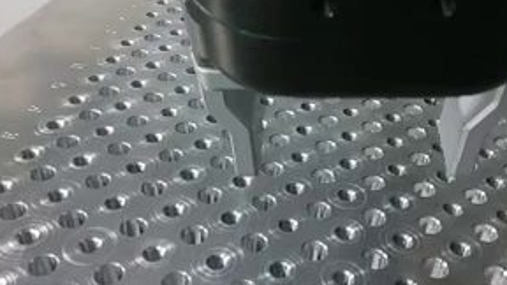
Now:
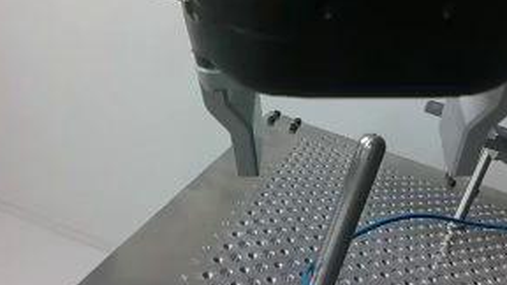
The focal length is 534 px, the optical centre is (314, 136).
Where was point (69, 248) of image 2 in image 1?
hidden
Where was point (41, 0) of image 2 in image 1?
out of view
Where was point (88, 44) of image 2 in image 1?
out of view
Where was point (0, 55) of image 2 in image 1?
out of view
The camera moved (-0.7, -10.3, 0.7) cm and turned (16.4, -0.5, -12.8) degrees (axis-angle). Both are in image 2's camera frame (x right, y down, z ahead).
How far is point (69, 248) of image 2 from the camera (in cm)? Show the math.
Same point in image 1: hidden, so can't triangulate
Depth by eye ≈ 137.0 cm
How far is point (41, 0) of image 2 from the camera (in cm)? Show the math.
Same point in image 1: out of view, so can't triangulate
Depth by eye ≈ 123.7 cm
